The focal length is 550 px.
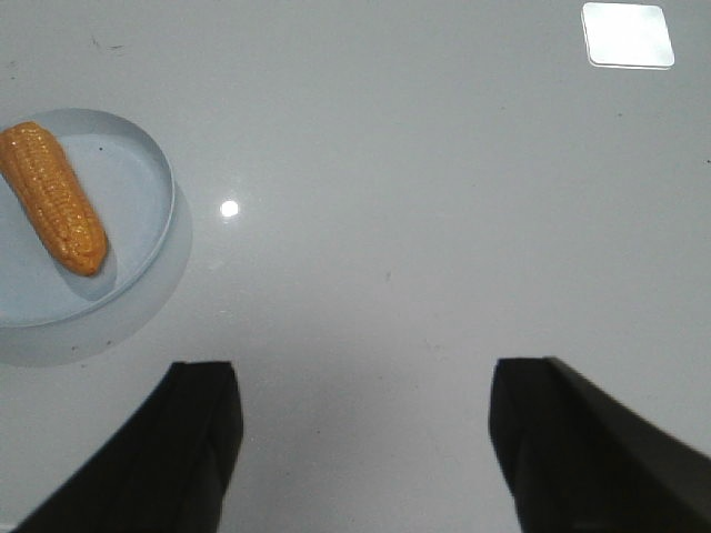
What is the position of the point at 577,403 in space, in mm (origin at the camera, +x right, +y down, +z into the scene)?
(37, 25, 91)

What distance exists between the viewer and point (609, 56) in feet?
1.647

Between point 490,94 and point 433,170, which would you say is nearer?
point 433,170

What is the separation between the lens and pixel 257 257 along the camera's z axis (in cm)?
41.1

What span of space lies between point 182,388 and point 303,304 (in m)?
0.295

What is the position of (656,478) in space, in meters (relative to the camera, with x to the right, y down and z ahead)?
(0.039, 0.029, 0.071)

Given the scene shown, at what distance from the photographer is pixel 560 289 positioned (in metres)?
0.401

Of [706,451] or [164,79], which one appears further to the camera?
[164,79]

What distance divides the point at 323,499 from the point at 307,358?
0.292 ft

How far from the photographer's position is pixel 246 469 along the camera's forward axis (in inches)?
13.64

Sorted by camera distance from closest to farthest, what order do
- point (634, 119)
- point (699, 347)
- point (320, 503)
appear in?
1. point (320, 503)
2. point (699, 347)
3. point (634, 119)

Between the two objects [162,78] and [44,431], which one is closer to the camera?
[44,431]

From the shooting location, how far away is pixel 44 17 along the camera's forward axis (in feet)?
1.704

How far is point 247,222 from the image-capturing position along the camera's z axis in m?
0.424

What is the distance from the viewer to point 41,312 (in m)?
0.391

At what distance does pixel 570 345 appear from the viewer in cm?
38.3

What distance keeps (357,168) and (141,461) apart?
38.1 cm

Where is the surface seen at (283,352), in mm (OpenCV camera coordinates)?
(-47, 69, 379)

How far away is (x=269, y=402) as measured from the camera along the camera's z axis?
0.364m

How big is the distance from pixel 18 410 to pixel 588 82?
51.3 centimetres

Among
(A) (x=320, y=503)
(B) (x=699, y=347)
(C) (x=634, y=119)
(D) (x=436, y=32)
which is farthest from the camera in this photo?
(D) (x=436, y=32)

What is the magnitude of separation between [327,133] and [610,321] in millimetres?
263
